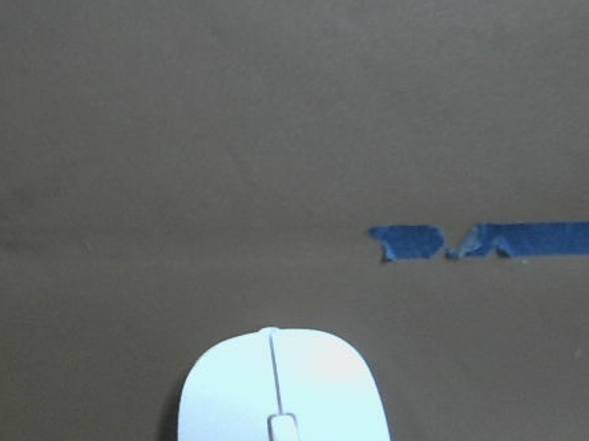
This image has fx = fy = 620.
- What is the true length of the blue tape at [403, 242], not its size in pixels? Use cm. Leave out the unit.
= 2
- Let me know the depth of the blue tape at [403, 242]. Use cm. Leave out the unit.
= 18
